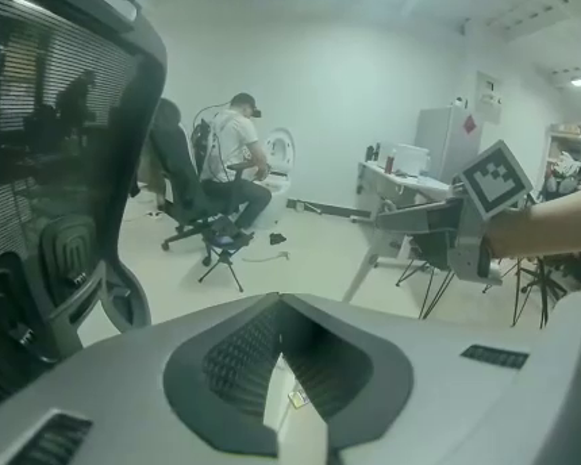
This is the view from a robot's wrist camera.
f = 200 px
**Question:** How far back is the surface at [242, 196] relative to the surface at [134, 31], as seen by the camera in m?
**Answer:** About 1.36 metres.

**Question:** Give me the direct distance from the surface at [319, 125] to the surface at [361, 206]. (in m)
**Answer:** About 1.17 metres.

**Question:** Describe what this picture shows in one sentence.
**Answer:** A wide-angle view over a grey gripper shows a bright room with pale walls, where a person in a white top sits beside a toilet, with office chairs on the left and a table and someone's arm on the right.

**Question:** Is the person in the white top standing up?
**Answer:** No, the person in the white top is sitting down.

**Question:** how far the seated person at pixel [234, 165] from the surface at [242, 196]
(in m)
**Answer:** About 0.30 metres.

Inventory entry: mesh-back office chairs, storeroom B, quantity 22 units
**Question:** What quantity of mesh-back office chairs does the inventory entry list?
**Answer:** The entry lists 22 units of mesh-back office chairs.

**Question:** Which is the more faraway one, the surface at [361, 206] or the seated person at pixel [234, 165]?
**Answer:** The surface at [361, 206].

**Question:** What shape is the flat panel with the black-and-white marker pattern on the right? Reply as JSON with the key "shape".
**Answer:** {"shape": "square"}

